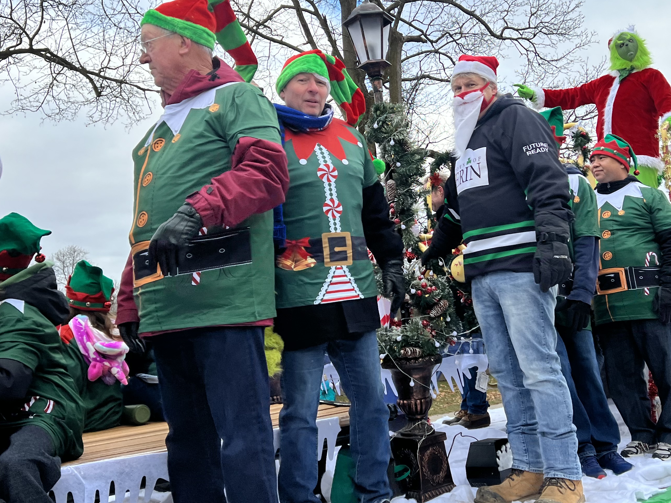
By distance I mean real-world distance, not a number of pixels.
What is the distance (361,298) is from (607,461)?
177 cm

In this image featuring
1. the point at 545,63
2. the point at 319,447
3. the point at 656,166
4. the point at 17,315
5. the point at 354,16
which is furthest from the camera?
the point at 545,63

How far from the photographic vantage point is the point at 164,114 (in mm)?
2502

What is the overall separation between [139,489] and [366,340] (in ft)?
3.76

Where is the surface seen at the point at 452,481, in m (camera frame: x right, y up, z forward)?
(0.59, -1.14, 3.45)

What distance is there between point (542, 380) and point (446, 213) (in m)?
1.16

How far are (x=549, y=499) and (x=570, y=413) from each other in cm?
35

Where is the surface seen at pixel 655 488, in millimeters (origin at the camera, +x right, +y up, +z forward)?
(1435, -1062, 3041)

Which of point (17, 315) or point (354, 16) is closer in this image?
point (17, 315)

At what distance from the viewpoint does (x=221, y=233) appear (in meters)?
2.22

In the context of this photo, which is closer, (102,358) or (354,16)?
(102,358)

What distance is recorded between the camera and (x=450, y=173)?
3616mm

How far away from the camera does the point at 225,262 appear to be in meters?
2.21

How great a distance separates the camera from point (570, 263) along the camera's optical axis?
2.65 metres

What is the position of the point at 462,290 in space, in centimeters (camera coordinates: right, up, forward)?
(104, -31, 556)

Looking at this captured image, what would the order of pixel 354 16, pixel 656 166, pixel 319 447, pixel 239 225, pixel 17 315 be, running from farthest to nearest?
pixel 354 16
pixel 656 166
pixel 319 447
pixel 17 315
pixel 239 225

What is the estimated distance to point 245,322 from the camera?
218 centimetres

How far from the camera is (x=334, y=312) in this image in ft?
8.74

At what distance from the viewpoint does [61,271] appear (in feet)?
54.0

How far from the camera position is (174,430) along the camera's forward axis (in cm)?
261

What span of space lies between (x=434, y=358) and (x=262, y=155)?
221 cm

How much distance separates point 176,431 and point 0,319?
825 millimetres
